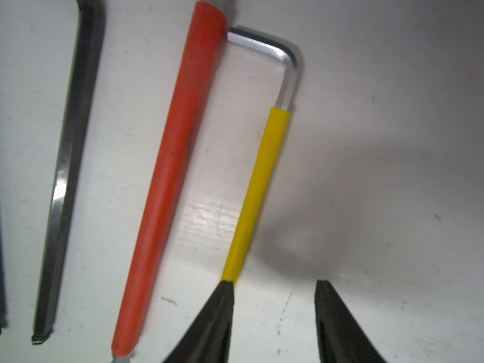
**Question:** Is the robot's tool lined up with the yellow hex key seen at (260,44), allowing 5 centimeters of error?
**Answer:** No

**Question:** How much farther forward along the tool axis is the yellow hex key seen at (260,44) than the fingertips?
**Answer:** Roughly 5.2 centimeters

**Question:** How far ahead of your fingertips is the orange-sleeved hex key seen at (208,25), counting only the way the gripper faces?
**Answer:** Roughly 4.7 centimeters

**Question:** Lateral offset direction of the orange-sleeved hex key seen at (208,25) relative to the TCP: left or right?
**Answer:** Left

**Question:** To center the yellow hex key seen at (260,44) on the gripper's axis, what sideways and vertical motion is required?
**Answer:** 0.5 centimeters left; 9.2 centimeters up

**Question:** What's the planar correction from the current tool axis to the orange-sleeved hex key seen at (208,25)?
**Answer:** 2.8 centimeters left; 9.9 centimeters up

